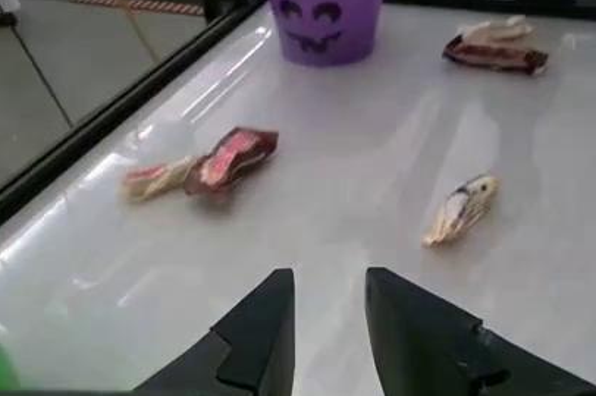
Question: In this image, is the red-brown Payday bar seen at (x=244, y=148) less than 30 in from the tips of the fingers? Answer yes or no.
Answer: yes

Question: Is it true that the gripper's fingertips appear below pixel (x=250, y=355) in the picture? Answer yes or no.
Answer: no

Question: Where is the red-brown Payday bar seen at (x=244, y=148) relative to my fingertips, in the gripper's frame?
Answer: left 1.7 in / down 1.2 in / forward 11.7 in

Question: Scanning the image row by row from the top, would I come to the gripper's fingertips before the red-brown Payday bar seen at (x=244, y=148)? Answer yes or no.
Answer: no

